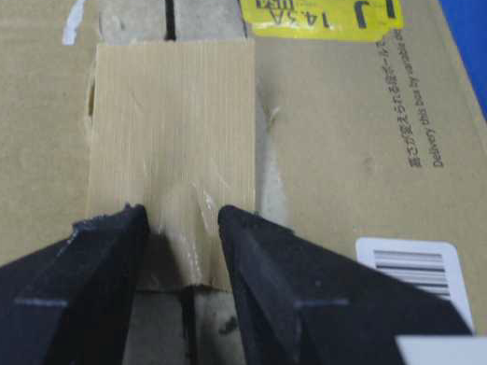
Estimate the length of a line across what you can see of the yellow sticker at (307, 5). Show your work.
Physical size ≈ 6.2 cm
Edge pixels: (240, 2), (401, 10)
Size in pixels = √((401 − 240)² + (10 − 2)²) = 161 px
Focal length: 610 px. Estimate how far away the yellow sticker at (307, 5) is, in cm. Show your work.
Depth = focal length × physical size ÷ size in pixels = 610 × 6.2 ÷ 161 = 23.5 cm
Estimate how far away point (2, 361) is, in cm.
8.2
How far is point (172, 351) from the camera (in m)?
0.16
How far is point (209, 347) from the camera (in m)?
0.16
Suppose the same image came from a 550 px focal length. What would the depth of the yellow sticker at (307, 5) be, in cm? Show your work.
Depth = focal length × physical size ÷ size in pixels = 550 × 6.2 ÷ 161 = 21.2 cm
